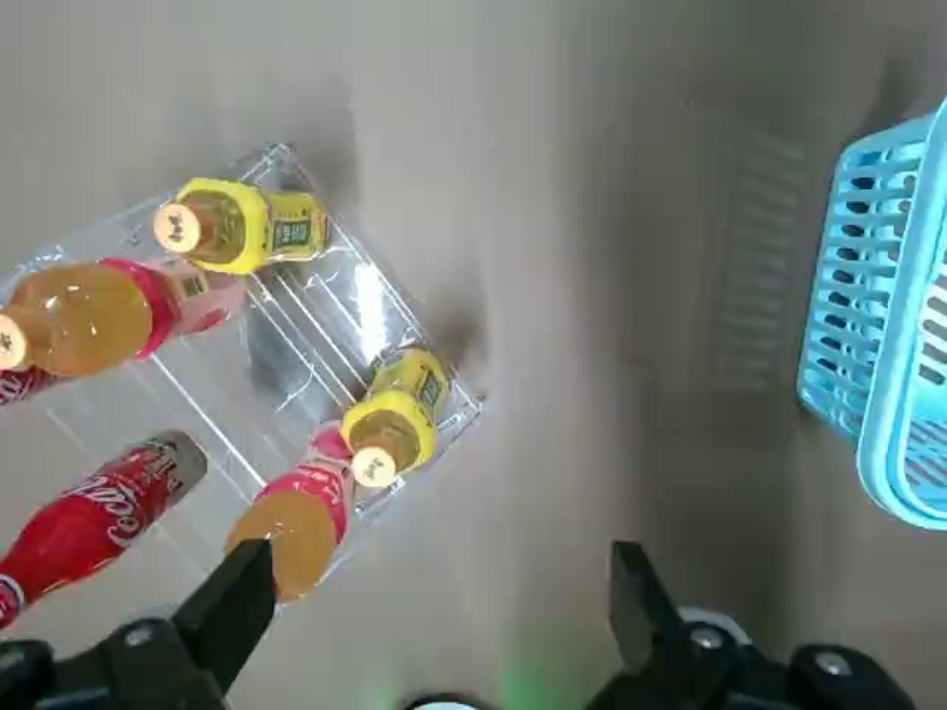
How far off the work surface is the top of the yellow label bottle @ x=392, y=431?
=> roughly 22.1 centimetres
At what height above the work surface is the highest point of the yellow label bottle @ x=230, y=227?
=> roughly 22.2 centimetres
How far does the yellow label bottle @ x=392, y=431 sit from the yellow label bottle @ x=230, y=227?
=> roughly 17.0 centimetres
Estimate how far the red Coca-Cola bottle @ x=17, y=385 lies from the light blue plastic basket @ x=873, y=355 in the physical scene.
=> roughly 58.7 centimetres
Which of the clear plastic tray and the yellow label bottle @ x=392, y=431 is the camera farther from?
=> the clear plastic tray
